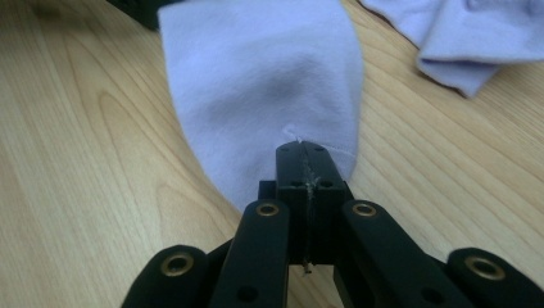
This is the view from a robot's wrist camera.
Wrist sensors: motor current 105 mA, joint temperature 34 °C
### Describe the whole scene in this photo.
A black gripper reaches in from the bottom of the view, with its tips at a pale purple piece of fabric that may be a sock. Another piece of similar fabric lies at the top right, and part of a black object shows at the top left. Everything is on a light surface with a wood grain.

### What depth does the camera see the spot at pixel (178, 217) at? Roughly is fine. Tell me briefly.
Around 0.11 m.

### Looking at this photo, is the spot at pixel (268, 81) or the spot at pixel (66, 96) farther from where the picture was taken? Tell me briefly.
The spot at pixel (66, 96) is farther.

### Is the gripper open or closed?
Closed

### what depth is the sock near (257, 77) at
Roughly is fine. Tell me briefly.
Looks like 0.10 m.

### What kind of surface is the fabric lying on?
A light wood-grain surface

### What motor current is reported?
105 mA

